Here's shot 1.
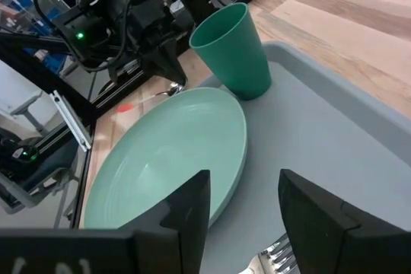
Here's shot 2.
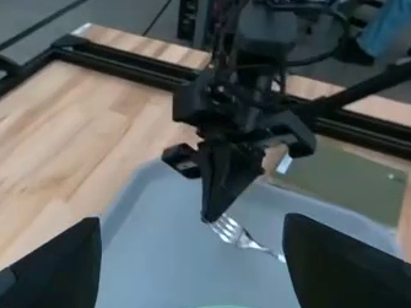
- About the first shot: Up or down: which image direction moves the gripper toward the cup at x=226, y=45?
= up
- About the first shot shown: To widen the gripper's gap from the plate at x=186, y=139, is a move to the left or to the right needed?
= right
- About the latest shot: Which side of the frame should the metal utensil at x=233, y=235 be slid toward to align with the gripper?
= left
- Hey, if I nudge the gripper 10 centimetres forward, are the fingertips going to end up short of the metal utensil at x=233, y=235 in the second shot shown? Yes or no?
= yes
